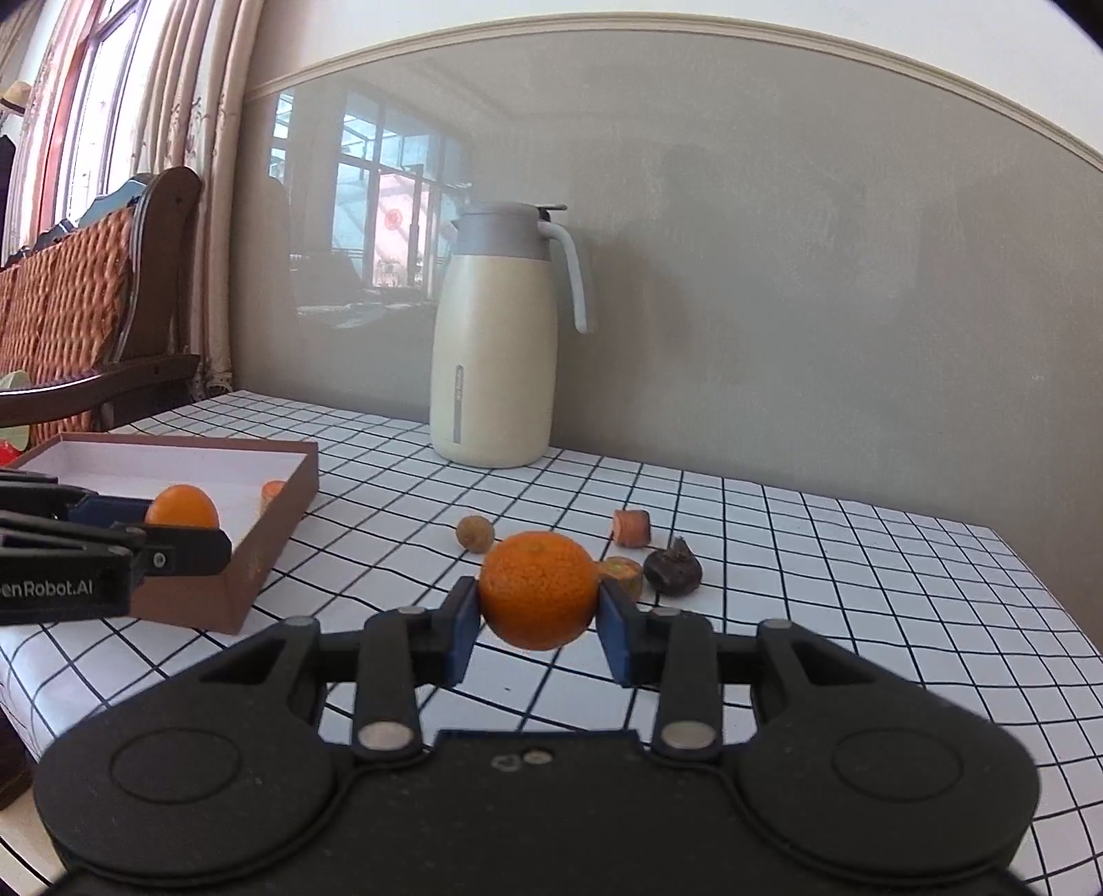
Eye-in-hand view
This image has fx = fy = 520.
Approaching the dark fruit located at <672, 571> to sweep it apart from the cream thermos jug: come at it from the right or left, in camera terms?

Left.

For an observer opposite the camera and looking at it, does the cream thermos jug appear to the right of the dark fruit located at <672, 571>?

Yes.

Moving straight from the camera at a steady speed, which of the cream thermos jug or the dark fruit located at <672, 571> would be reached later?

The cream thermos jug.

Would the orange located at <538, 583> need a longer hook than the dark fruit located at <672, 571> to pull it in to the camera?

No.

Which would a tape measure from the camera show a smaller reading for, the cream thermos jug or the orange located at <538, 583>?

The orange.

